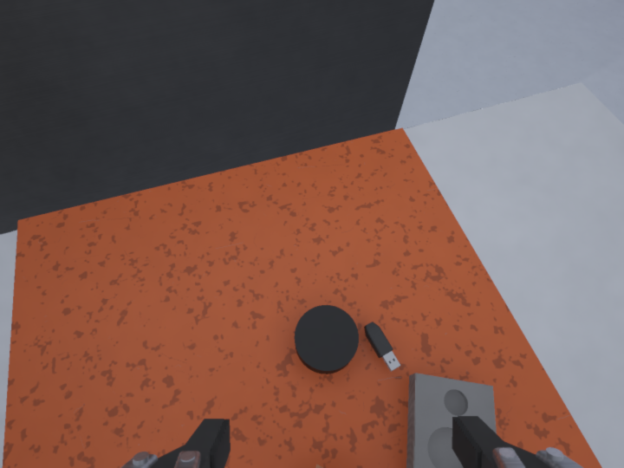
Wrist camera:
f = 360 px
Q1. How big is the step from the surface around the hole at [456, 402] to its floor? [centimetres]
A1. 0.5 cm

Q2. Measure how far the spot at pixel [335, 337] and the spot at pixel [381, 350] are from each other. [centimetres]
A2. 3.7 cm

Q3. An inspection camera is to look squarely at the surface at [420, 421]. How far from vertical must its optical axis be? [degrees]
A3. 0 deg

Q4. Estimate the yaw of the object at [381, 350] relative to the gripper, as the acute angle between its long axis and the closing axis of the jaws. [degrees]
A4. 62 deg

